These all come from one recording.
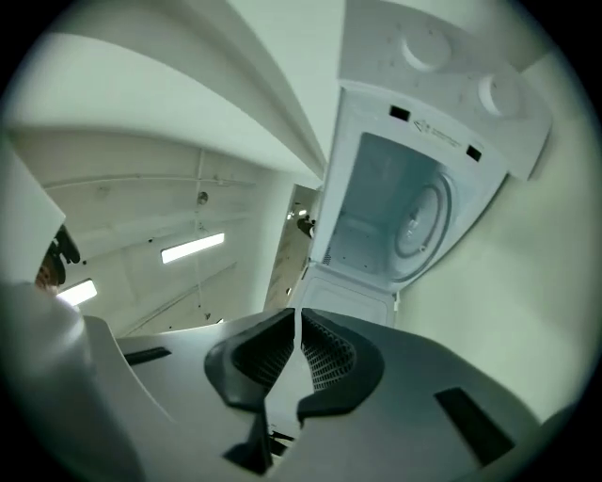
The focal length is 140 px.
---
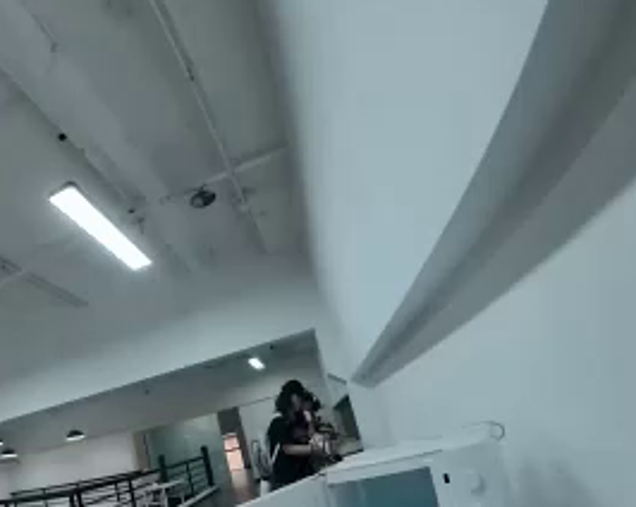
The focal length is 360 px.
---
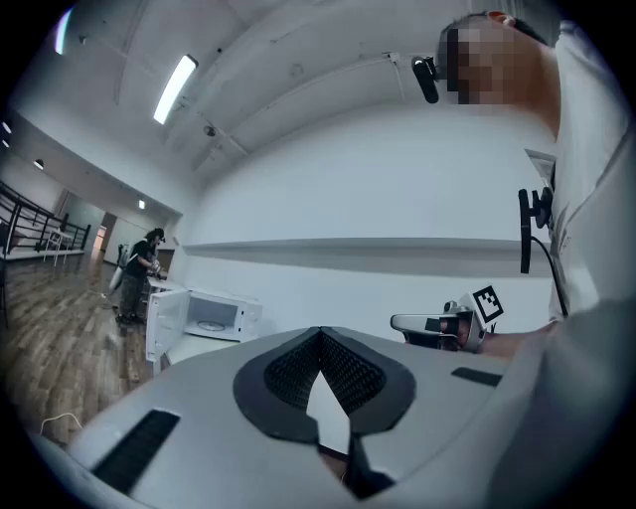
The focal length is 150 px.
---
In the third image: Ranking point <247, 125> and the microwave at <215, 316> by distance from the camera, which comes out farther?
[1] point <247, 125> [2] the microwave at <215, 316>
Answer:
1
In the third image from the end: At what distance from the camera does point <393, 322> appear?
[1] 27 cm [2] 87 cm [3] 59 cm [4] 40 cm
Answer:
1
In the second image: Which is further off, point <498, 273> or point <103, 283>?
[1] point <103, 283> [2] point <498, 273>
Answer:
1
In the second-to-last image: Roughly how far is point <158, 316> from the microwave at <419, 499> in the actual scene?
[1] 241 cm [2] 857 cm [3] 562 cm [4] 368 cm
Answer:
4
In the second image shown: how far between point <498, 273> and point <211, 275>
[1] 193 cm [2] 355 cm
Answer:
2
